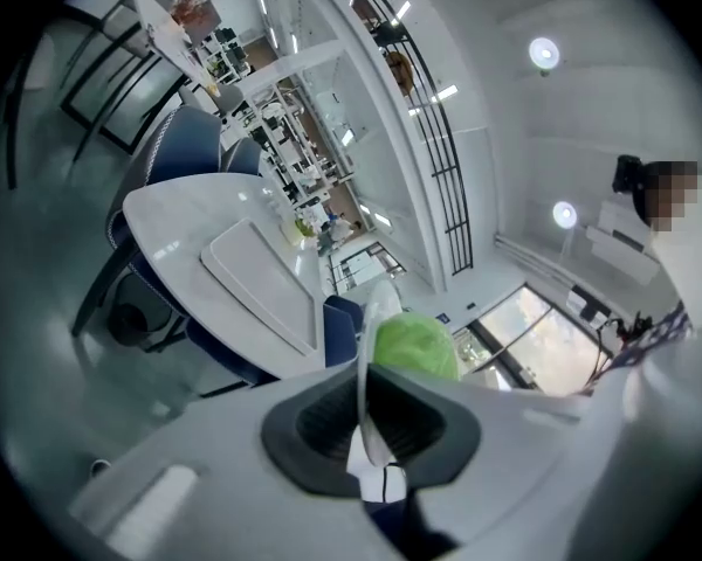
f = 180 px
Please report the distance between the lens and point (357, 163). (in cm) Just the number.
438.0
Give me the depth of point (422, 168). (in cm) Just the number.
268.1
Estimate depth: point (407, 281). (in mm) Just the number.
5047
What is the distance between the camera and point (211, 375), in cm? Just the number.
89.0
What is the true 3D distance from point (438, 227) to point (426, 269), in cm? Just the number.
128.0
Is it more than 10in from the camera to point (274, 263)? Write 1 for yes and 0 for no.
1
